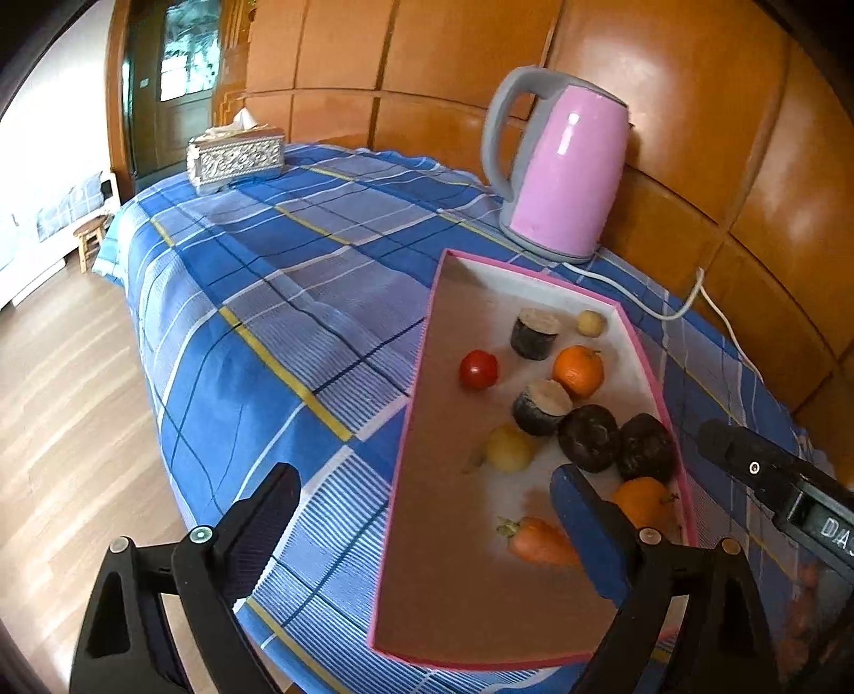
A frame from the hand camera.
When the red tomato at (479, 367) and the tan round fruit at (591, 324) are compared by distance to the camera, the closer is the red tomato.
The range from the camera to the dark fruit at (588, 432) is 17.6 centimeters.
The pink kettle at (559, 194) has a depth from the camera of 31.8 centimeters.
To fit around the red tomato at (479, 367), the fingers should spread 2.5 centimeters.
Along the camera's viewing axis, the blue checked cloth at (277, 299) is 23.9 centimeters out.
